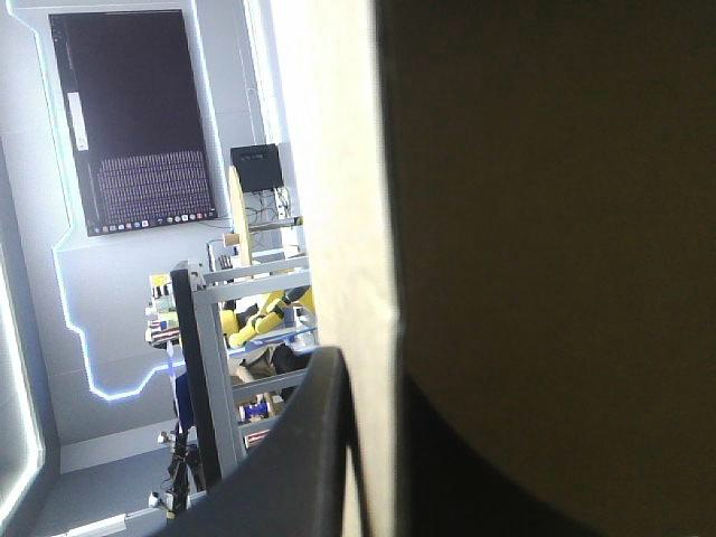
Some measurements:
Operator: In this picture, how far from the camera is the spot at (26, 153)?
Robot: about 412 centimeters
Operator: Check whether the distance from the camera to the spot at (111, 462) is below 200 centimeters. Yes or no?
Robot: no
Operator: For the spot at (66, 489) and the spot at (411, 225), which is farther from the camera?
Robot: the spot at (66, 489)
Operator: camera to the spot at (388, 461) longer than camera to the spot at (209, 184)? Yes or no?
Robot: no
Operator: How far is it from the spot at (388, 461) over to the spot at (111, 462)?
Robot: about 511 centimeters
